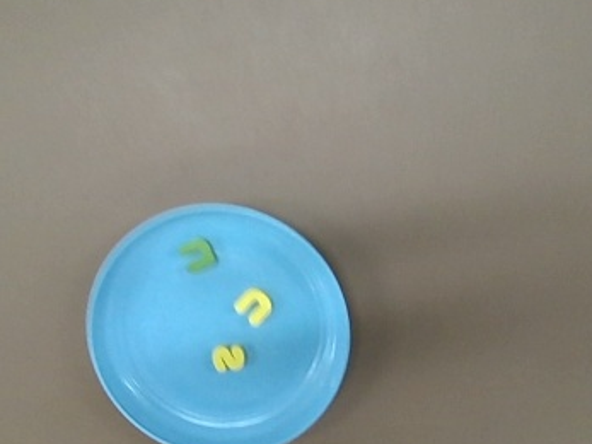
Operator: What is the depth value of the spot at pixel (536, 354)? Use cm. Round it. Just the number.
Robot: 51
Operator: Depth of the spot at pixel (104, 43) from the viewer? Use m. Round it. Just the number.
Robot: 0.48
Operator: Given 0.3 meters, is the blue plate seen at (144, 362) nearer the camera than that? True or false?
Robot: false
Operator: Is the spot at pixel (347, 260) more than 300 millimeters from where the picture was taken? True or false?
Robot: true
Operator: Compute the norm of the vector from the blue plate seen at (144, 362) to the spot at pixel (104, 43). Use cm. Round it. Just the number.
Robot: 24
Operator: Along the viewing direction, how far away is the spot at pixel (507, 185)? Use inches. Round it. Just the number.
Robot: 19
